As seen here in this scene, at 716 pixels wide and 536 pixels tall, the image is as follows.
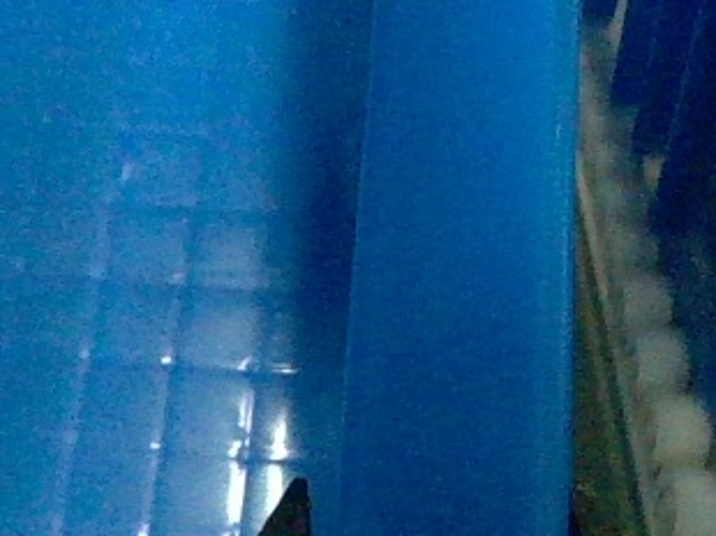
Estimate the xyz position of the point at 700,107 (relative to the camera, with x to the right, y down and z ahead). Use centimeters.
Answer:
(13.8, -6.4, 37.8)

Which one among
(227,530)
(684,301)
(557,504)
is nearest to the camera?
(557,504)

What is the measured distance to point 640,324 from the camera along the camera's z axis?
416 millimetres

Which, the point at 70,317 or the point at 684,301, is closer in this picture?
the point at 70,317

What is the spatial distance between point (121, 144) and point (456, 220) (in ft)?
0.65

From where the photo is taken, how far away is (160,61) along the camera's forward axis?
26.3 centimetres

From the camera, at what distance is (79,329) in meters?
0.24

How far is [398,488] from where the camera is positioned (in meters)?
0.07

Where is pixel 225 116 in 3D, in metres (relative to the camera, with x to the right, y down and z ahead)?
(-0.037, -0.042, 0.259)

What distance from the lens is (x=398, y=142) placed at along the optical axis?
0.257ft

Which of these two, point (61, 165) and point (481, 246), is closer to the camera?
point (481, 246)

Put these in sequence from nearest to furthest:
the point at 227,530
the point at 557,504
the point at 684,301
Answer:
the point at 557,504 < the point at 227,530 < the point at 684,301

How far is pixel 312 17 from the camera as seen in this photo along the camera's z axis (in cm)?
28.6

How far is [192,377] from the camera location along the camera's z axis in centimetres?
23.4

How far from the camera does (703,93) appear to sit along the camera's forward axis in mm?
373

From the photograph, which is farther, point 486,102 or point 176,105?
point 176,105

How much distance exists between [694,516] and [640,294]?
0.11 m

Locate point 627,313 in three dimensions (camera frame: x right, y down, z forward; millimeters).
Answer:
(121, 21, 422)

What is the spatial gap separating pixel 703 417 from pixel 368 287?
0.34 meters

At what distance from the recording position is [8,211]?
24.9cm

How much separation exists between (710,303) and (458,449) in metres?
0.34

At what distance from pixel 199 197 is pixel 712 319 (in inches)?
8.85

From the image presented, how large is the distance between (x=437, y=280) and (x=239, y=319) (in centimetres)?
17.1
